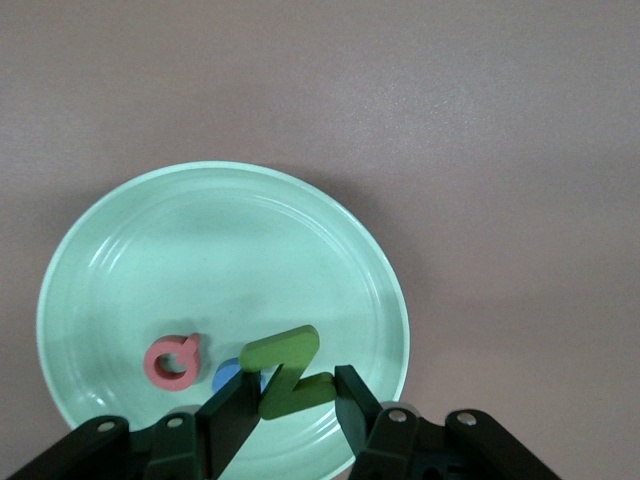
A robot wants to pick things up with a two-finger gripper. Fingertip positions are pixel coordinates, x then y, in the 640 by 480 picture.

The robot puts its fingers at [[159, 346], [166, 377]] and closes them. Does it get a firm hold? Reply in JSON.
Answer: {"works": false, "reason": "too_narrow"}

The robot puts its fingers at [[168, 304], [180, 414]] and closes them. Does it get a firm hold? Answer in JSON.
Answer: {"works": true}

